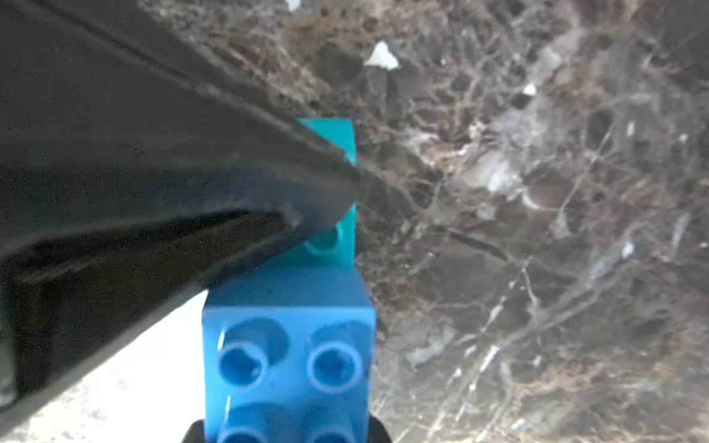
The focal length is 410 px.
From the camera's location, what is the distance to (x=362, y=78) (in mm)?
108

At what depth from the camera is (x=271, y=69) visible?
10.4 centimetres

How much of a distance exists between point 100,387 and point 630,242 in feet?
0.523

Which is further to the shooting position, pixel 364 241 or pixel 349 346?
pixel 364 241

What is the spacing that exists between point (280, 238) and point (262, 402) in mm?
29

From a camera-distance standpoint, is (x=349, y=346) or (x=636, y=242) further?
(x=636, y=242)

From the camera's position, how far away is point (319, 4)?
0.102 meters

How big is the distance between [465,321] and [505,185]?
0.124 ft

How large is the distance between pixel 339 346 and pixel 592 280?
0.290ft

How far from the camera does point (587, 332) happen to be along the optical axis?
132 mm

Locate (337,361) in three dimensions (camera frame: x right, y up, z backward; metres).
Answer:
(-0.004, -0.024, -0.077)

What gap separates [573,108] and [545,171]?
0.64 inches

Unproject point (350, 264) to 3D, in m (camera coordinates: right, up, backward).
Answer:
(-0.002, -0.009, -0.095)

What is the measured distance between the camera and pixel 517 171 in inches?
4.69

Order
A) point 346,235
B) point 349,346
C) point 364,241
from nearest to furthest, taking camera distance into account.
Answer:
point 349,346, point 346,235, point 364,241

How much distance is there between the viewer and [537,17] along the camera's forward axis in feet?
0.364

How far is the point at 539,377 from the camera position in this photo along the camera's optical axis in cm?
13.4

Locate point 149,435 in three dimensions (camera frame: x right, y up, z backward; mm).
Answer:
(-66, -64, -122)

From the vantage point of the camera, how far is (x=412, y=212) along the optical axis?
118 mm

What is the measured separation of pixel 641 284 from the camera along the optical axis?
0.430 ft

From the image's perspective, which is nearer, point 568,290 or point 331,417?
point 331,417

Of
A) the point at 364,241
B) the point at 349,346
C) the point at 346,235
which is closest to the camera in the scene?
the point at 349,346
